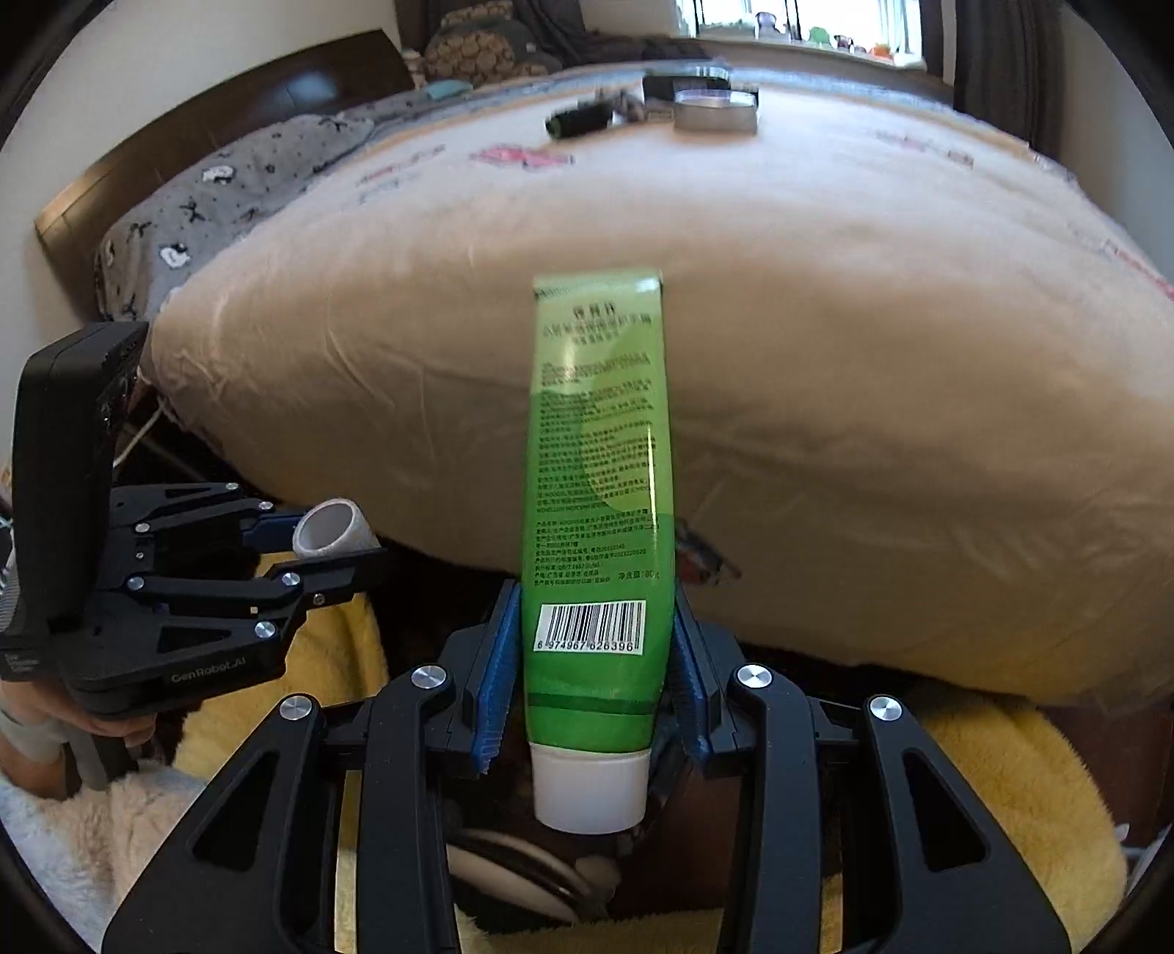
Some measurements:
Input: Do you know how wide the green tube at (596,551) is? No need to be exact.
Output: around 4 centimeters
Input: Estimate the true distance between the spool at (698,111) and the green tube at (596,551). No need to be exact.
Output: around 32 centimeters
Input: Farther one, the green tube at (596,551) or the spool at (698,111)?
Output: the spool
